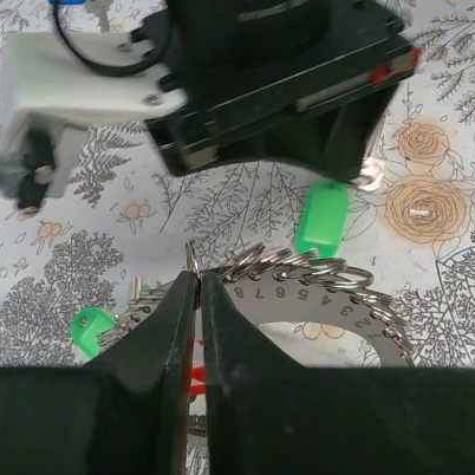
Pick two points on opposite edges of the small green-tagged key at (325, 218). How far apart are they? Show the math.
True size ≈ 2.2 cm
Endpoints: (303, 213), (344, 224)
Size in the image = √((344 − 303)² + (224 − 213)²) = 42 px
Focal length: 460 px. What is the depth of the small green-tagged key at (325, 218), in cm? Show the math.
Distance = focal length × true size / size in the image = 460 × 2.2 / 42 = 24.1 cm
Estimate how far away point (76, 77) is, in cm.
15.6
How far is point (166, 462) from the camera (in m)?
0.06
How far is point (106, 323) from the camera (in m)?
0.25
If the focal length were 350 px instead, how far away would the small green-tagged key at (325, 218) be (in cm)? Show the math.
Distance = focal length × true size / size in the image = 350 × 2.2 / 42 = 18.3 cm
